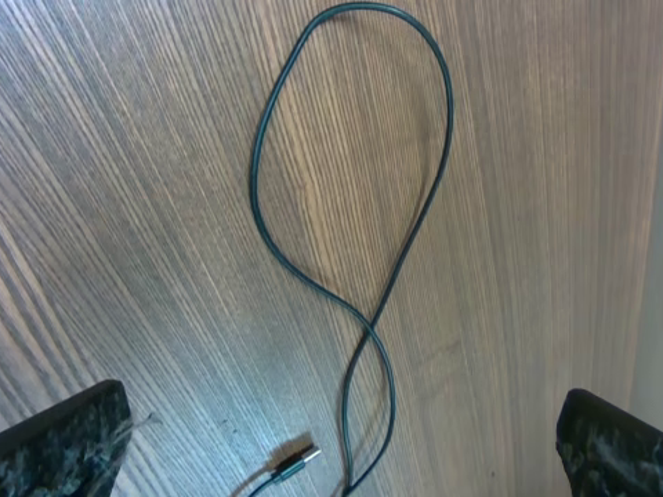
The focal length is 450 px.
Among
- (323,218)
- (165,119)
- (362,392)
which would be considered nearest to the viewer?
(165,119)

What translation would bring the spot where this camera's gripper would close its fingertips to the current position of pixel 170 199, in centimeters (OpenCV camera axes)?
(-7.7, -5.6, 11.3)

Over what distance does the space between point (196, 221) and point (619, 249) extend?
42.1 cm

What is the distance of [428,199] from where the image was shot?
28.8cm

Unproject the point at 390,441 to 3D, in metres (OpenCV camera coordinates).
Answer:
(0.045, 0.148, 0.341)

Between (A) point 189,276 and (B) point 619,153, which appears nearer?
(A) point 189,276

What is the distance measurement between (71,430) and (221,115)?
161 mm

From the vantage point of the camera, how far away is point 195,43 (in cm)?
19.4

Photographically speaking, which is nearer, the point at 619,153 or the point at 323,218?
the point at 323,218

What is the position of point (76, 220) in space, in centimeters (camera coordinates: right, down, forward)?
(-10.7, -1.2, 19.1)

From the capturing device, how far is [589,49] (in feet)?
1.073

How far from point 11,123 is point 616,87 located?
1.352 ft

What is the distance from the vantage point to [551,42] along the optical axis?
1.000 ft

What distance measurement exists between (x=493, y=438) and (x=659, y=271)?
27.0 centimetres

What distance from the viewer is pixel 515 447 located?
17.66 inches

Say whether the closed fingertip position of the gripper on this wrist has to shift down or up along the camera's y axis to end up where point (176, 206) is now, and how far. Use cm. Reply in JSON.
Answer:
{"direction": "up", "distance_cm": 5.3}

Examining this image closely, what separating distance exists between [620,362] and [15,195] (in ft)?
1.995

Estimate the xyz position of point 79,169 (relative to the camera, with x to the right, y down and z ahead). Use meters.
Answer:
(-0.103, -0.032, 0.187)

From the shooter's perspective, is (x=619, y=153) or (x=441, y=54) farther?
(x=619, y=153)

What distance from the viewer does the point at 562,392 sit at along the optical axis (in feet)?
1.529

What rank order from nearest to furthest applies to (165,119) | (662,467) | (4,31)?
(662,467) < (4,31) < (165,119)

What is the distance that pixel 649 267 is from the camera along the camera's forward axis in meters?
0.482

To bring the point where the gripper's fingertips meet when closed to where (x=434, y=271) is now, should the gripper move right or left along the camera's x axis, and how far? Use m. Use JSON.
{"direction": "right", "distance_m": 0.069}

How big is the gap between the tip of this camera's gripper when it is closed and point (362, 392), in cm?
22.5

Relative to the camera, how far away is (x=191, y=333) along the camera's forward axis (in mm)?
232

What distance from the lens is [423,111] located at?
0.266m

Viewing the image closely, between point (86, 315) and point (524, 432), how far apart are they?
0.424m
